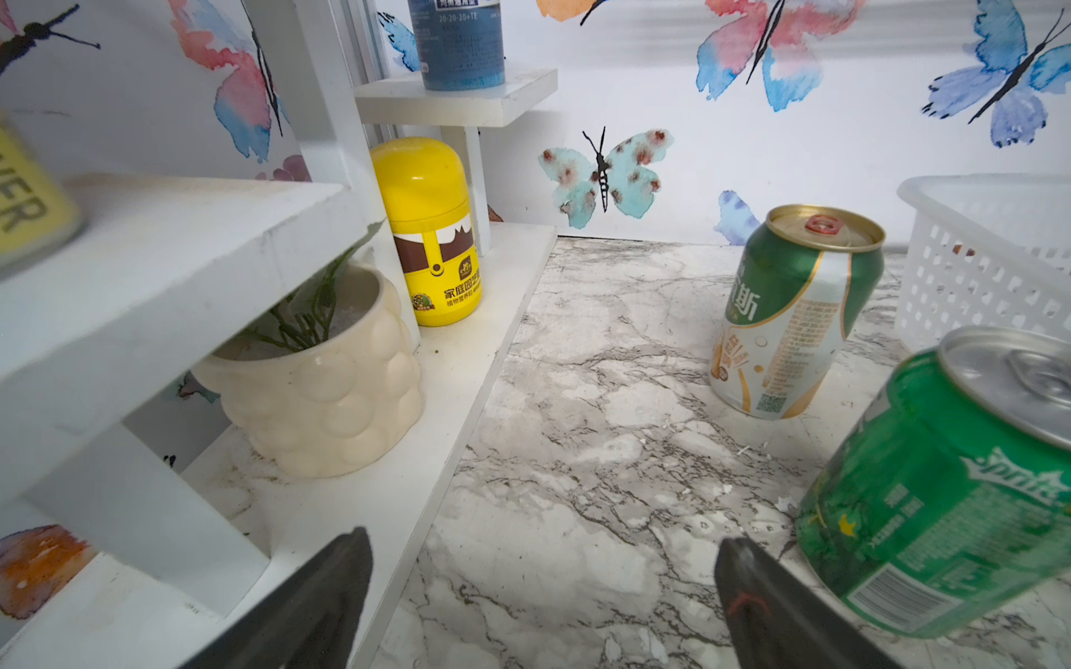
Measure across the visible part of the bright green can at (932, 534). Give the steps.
Physical size ≈ 11.1 cm
Edge pixels: (932, 347), (932, 637)
Size in the image = 637 − 347 = 290 px
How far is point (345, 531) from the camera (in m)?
0.186
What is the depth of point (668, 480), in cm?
21.7
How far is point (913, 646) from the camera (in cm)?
15.7
